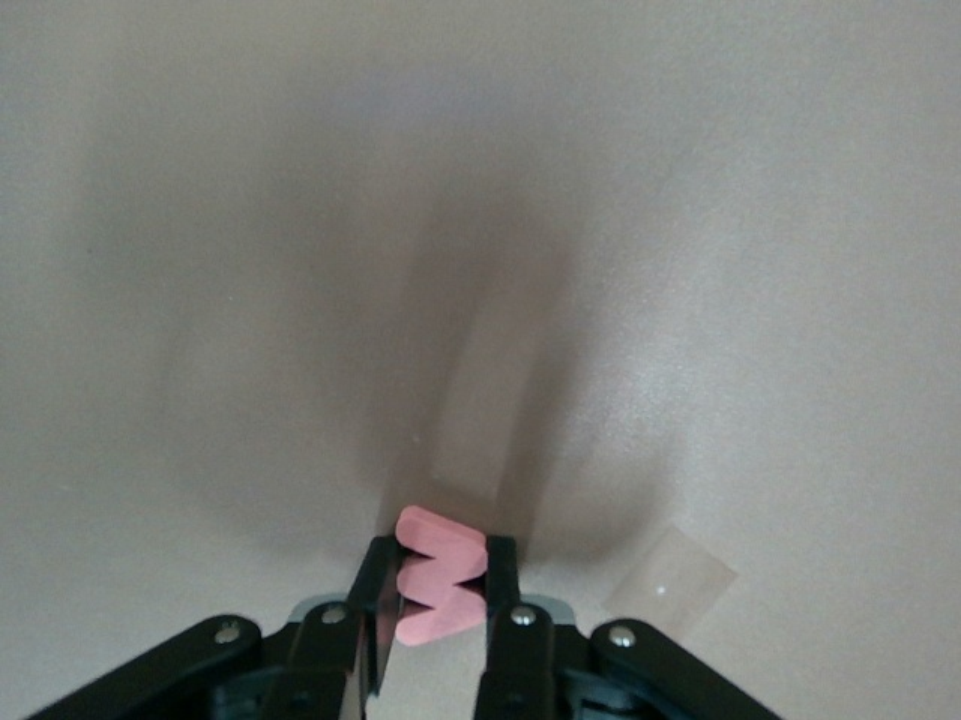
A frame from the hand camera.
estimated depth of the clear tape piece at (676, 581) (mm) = 158
